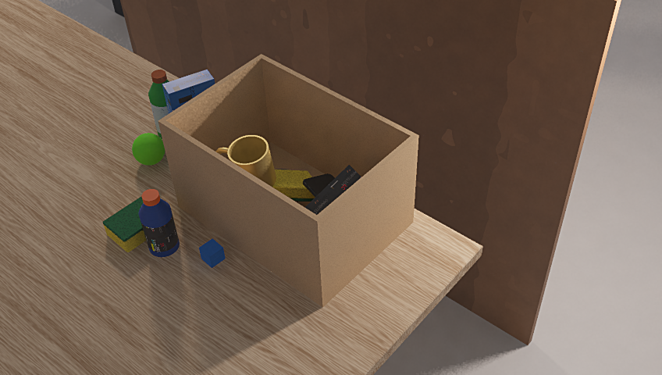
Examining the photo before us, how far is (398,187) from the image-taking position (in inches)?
54.14

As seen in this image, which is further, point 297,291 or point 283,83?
point 283,83

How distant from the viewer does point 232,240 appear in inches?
57.52

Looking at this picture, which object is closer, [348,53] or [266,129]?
[266,129]

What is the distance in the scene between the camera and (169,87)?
1.56 meters

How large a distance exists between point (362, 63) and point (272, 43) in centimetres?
32.0

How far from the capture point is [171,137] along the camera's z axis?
54.78 inches

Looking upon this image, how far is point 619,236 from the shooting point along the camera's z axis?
2414 mm

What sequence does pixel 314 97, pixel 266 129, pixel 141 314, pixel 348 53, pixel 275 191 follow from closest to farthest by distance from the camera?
pixel 275 191, pixel 141 314, pixel 314 97, pixel 266 129, pixel 348 53

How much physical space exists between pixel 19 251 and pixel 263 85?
1.840 ft

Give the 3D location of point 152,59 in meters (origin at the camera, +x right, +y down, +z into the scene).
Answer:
(-0.599, -0.429, 2.632)

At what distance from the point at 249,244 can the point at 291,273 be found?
105mm

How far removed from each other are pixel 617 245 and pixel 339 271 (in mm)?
1350

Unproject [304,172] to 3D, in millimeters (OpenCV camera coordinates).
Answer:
(-50, -29, 1510)

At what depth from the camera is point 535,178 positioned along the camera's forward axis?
1.77 metres

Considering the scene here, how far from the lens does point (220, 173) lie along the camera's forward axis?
1.34m

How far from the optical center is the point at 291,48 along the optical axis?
209.1cm
